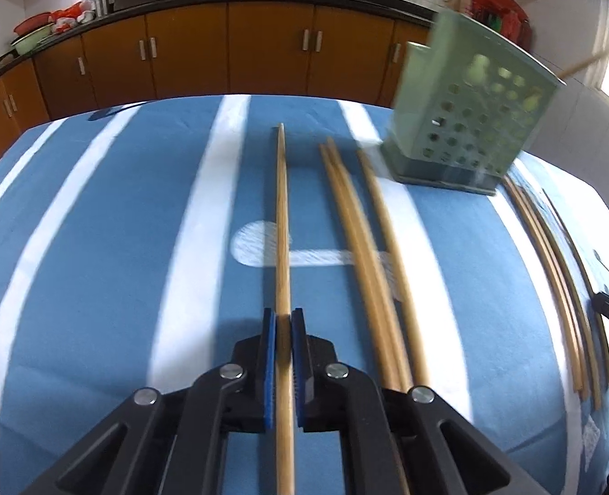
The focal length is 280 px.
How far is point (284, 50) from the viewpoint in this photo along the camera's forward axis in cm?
102.8

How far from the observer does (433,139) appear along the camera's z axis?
183mm

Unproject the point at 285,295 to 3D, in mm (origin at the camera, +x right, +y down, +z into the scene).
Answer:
(-9, 23, 134)

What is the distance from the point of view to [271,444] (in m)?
0.09

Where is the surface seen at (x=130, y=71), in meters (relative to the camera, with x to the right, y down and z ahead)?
(-0.826, -0.872, 0.950)

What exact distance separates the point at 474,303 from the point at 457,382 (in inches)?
2.14

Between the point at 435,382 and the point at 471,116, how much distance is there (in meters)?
0.18

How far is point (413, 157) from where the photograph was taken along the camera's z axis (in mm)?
197

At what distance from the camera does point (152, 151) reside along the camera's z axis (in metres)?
0.20

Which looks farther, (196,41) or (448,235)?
(196,41)

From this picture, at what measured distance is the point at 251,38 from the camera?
96.0cm

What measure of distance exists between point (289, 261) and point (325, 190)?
67 millimetres

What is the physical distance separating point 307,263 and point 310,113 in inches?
7.44

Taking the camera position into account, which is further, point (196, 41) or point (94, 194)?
point (196, 41)

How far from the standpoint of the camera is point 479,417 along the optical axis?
106 millimetres

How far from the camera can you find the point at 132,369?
102mm

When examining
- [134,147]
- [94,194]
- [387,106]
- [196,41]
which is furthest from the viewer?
[387,106]

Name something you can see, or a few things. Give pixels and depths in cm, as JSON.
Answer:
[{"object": "green holder", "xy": [471, 109], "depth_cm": 15.7}]
